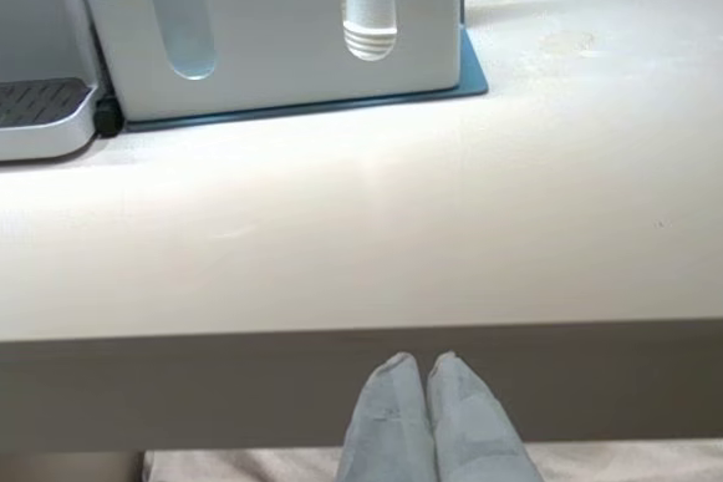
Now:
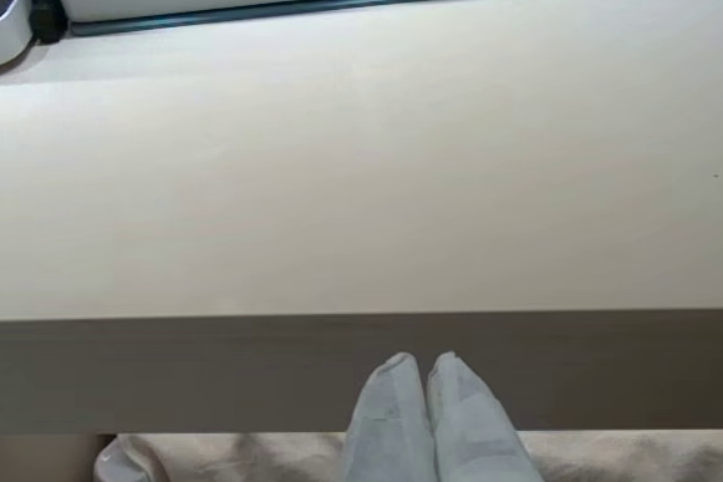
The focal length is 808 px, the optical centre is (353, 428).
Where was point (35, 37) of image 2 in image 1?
[97, 133]
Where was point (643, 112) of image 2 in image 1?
[601, 179]
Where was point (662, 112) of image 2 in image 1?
[617, 179]
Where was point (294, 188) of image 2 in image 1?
[312, 239]
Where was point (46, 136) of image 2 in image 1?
[106, 205]
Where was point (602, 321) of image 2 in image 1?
[566, 332]
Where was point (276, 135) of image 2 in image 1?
[298, 201]
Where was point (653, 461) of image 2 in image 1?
out of view
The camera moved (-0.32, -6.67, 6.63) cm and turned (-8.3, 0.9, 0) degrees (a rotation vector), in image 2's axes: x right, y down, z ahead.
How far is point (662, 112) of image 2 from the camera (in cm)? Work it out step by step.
In image 1: (617, 179)
Lens distortion: small
Corrected for the turn = (617, 179) rotated by (8.3, -0.9, 0) degrees = (618, 46)
Parallax in y = 46 - 112 = -66 px
Pixels from centre = 46 - 428 = -382 px
Depth = (focal length · move down - pixels from centre · move ahead) / parallax = (808 · (-6.67) - (-382) · 6.63) / (-66) = (-5389.36 - (-2532.66)) / (-66) = -2856.7 / (-66) = 43.3 cm
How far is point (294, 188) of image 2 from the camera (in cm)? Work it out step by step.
In image 1: (312, 239)
Lens distortion: small
Corrected for the turn = (312, 239) rotated by (8.3, -0.9, 0) degrees = (297, 110)
Parallax in y = 110 - 188 = -78 px
Pixels from centre = 110 - 428 = -318 px
Depth = (focal length · move down - pixels from centre · move ahead) / parallax = (808 · (-6.67) - (-318) · 6.63) / (-78) = (-5389.36 - (-2108.34)) / (-78) = -3281.02 / (-78) = 42.1 cm
